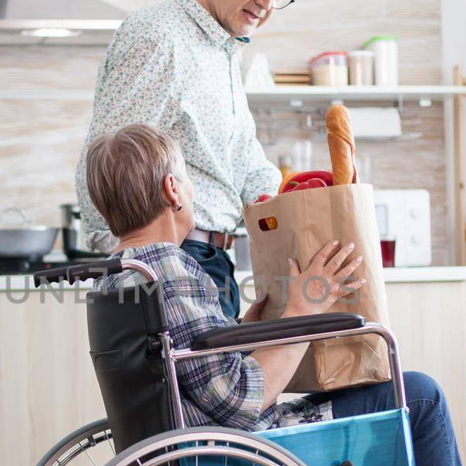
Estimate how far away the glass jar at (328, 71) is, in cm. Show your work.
Edge pixels: (308, 68), (347, 68)
Actual span ~ 13.1 cm
Apparent span = 347 - 308 = 39 px
Focal length ~ 1190 px
Depth = focal length * actual span / apparent span = 1190 * 13.1 / 39 = 399.7 cm
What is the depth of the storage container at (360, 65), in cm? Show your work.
Edge pixels: (360, 49), (360, 86)
Actual span ~ 12.5 cm
Apparent span = 86 - 49 = 37 px
Depth = focal length * actual span / apparent span = 1190 * 12.5 / 37 = 402.0 cm
